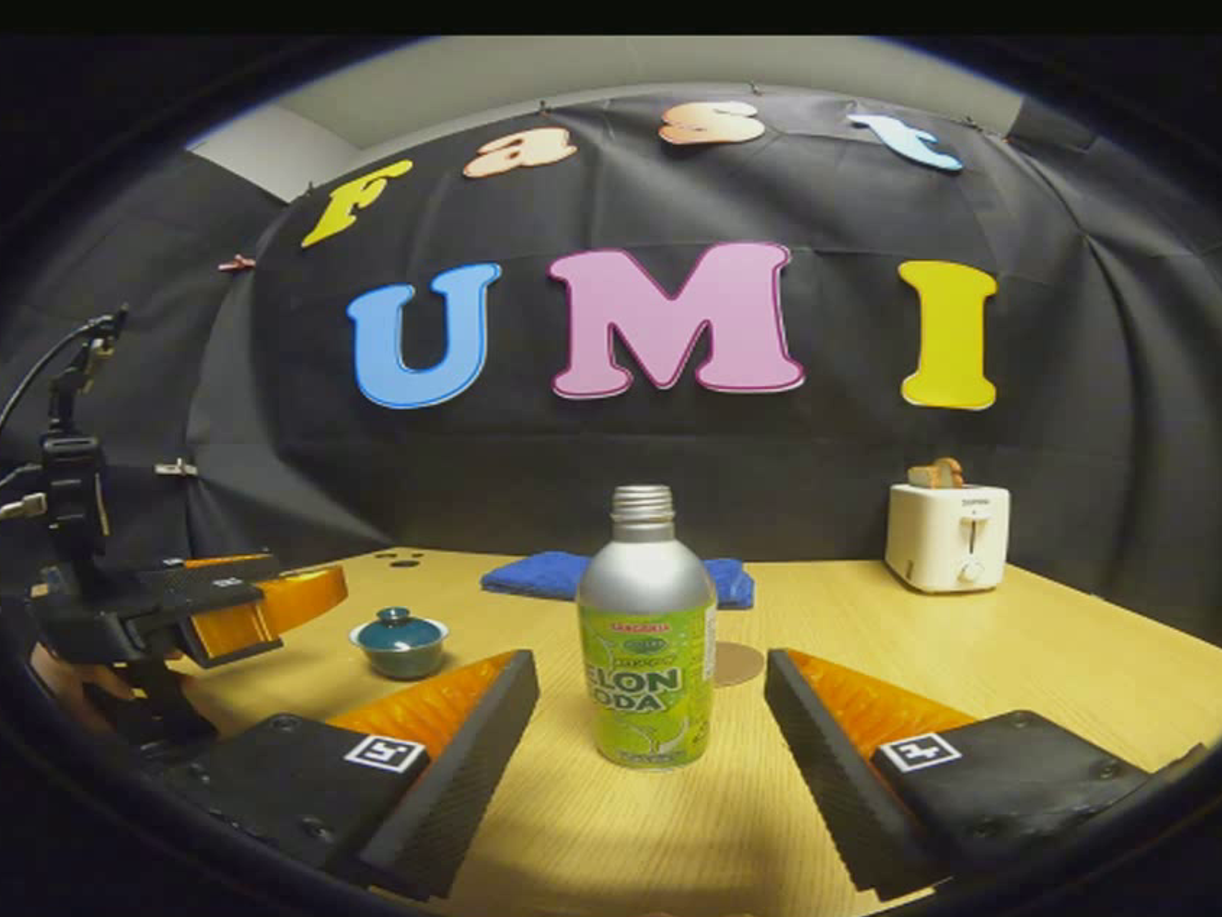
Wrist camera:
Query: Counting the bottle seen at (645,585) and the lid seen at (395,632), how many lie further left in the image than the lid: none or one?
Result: none
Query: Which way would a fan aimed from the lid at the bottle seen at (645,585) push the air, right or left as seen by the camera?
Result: right
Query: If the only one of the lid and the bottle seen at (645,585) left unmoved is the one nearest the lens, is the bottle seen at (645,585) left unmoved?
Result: yes
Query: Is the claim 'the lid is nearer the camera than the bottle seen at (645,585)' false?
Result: yes
